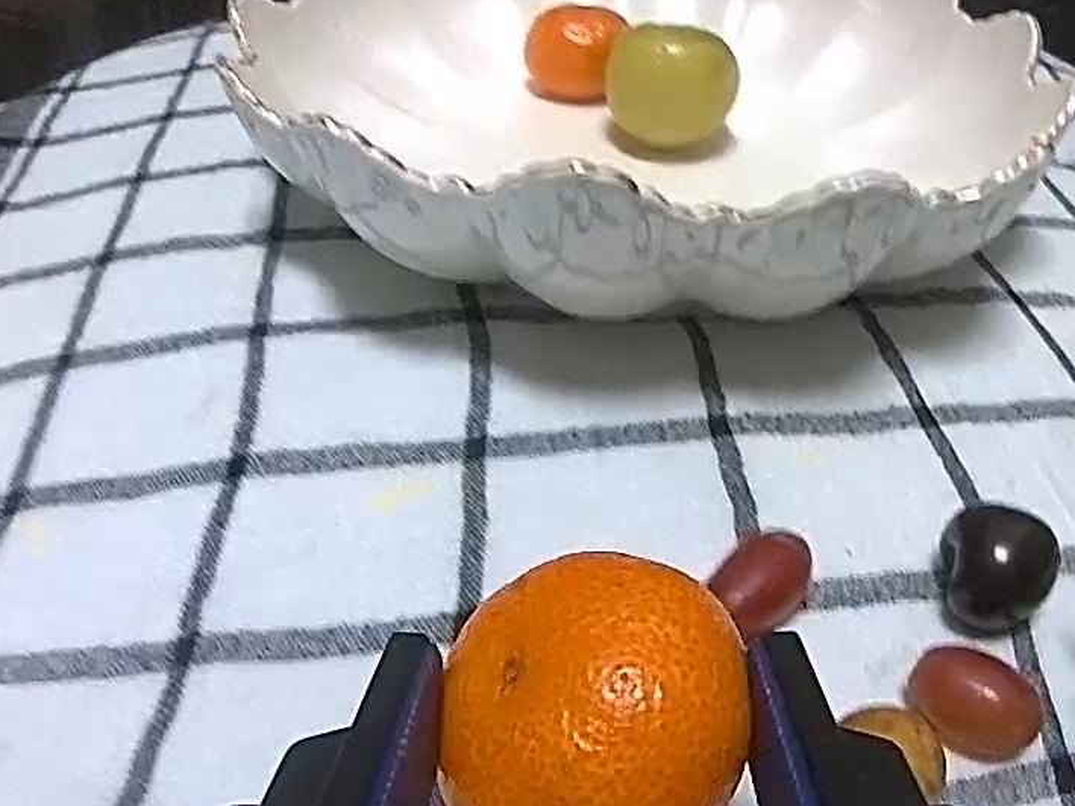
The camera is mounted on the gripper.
Before I do anything, I need to know how wide the green fruit at pixel (673, 76) is.
0.046m.
Between the checked cloth at pixel (109, 500) and the green fruit at pixel (673, 76), what's closest to the camera?
The checked cloth.
